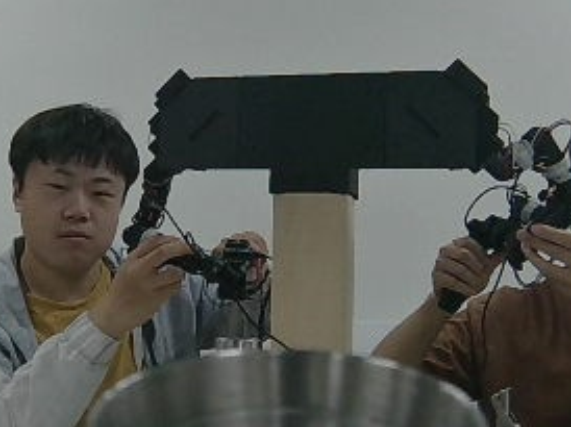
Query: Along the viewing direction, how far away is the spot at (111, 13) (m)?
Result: 2.66
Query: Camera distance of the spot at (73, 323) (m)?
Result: 1.38
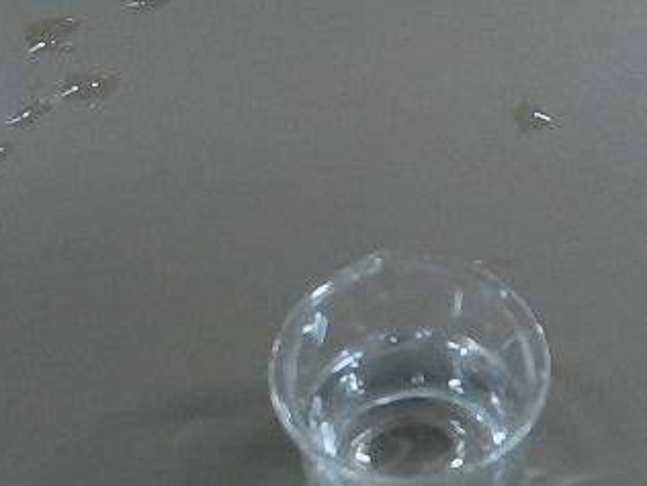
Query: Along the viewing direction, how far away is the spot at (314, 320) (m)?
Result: 0.18
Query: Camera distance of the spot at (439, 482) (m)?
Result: 0.17
